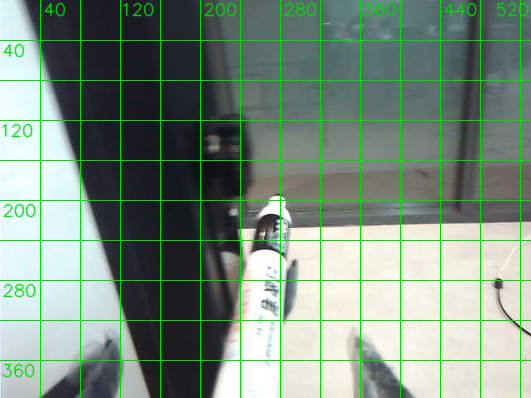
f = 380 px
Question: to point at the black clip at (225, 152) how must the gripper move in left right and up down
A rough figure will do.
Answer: Lining up the fingers on the black clip at (225, 152) means moving them 0 cm to the left and 4 cm up.

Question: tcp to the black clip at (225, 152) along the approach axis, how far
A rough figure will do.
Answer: Ignoring sideways offset, the black clip at (225, 152) is ahead of the fingertips along the tool axis by 2 cm.

